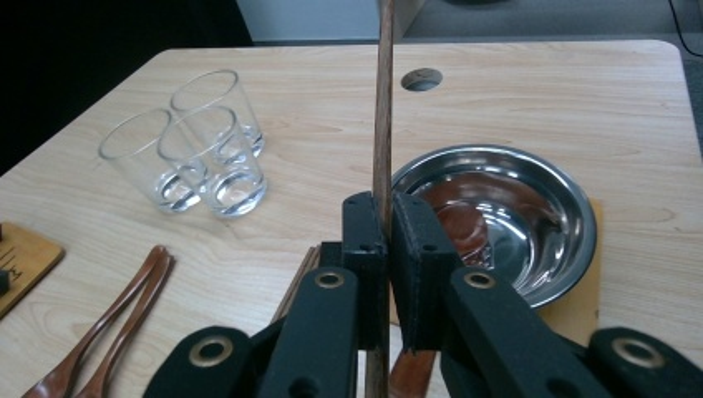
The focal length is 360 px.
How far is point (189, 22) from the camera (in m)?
1.484
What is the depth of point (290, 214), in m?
0.339
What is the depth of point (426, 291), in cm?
7.5
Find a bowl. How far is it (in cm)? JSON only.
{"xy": [494, 179], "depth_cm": 27.0}
